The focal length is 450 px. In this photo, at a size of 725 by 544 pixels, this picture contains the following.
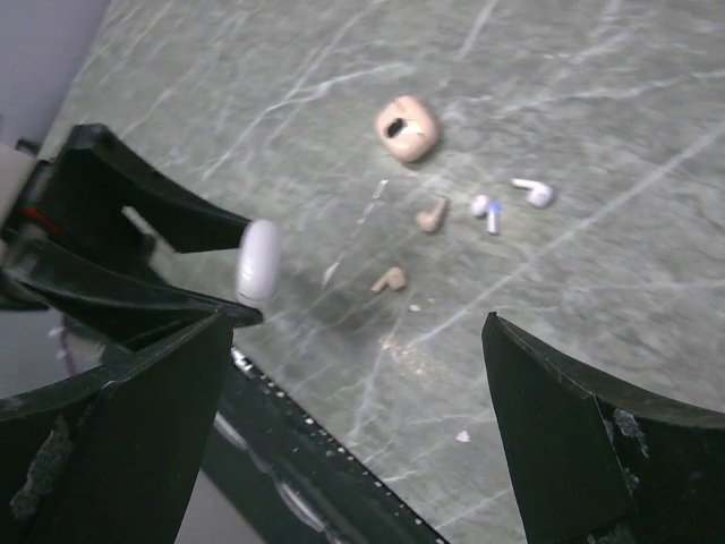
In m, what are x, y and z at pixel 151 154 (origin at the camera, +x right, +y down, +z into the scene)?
(-0.262, -0.137, 0.527)

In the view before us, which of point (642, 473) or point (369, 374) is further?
point (369, 374)

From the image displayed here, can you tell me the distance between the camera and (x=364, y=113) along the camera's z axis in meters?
0.41

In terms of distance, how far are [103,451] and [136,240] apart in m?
0.24

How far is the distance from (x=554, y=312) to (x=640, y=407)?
0.882ft

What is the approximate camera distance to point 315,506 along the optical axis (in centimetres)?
38.1

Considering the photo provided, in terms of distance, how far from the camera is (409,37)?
0.40 meters

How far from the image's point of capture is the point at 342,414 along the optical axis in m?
0.39

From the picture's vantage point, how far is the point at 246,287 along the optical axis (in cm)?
25.6

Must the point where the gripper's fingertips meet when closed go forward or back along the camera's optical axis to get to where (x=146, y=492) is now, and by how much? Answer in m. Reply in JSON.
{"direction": "back", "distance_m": 0.054}

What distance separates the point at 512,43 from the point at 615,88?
9.1cm

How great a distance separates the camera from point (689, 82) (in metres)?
0.31

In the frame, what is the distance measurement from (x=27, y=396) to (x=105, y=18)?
2.296ft

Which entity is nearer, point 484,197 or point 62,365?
point 484,197

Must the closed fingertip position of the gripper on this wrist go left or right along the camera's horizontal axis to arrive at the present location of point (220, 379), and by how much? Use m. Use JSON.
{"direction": "left", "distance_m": 0.042}

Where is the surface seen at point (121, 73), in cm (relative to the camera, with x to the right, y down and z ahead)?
(-32.2, -25.4, 57.0)

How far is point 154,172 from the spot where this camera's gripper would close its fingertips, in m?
0.18

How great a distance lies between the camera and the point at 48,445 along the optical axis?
0.07 m

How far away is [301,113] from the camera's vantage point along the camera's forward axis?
443 mm

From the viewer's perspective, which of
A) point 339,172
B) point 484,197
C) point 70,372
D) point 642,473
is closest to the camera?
point 642,473

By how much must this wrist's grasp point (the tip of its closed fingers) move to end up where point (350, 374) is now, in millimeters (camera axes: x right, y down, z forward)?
(-12, 73, 237)

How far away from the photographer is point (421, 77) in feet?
1.29

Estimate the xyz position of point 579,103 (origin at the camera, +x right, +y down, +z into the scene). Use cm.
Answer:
(15.9, -12.6, 33.6)

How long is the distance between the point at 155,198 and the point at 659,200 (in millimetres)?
332

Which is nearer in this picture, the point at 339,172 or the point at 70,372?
the point at 339,172

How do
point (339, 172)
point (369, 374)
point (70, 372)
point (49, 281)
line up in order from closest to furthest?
point (49, 281), point (369, 374), point (339, 172), point (70, 372)

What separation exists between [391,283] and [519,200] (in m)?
0.12
